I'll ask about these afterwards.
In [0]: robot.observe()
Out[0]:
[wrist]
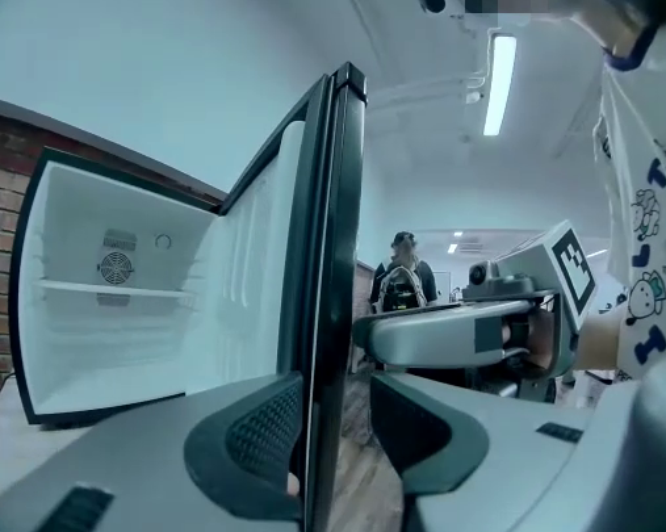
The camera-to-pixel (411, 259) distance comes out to 136 cm.
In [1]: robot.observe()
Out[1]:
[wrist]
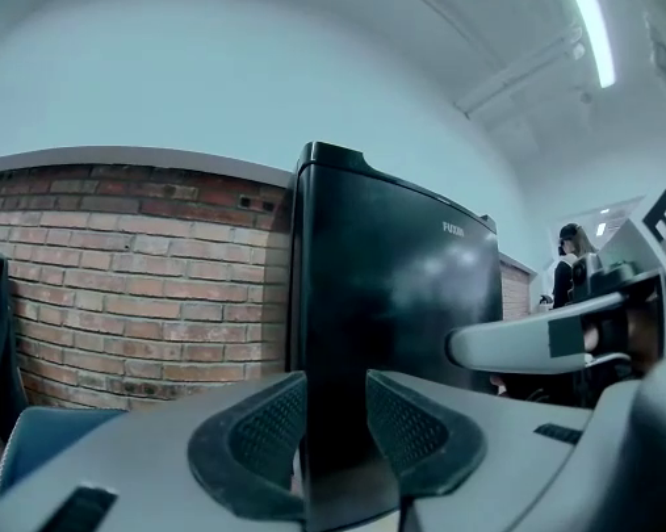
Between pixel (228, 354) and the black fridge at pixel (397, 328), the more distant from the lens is pixel (228, 354).
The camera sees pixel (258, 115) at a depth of 53 cm.
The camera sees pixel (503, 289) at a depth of 146 cm.
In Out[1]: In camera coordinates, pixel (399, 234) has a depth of 21 cm.
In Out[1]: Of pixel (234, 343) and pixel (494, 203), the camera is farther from pixel (494, 203).
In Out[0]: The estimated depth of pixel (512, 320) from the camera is 10 cm.
